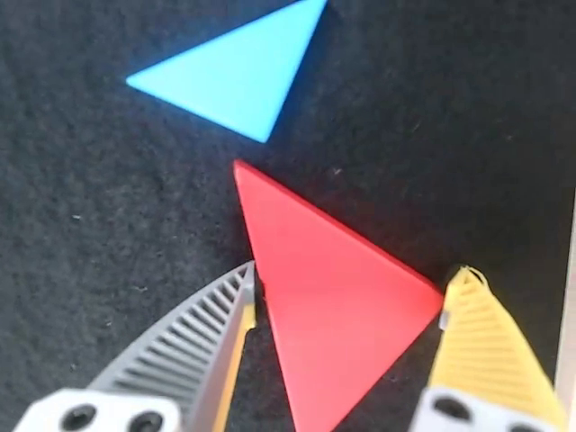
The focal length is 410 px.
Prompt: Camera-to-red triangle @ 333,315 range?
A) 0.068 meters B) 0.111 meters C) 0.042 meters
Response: B) 0.111 meters

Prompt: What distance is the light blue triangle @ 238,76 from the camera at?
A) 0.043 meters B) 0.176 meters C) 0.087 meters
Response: C) 0.087 meters

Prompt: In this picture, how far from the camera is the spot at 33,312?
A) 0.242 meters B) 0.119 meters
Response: B) 0.119 meters

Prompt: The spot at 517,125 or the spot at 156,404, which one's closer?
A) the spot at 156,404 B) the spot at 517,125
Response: A) the spot at 156,404

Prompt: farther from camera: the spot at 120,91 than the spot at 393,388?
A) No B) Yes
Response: A) No

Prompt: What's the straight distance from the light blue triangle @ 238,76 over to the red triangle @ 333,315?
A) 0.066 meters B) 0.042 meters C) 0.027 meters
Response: A) 0.066 meters

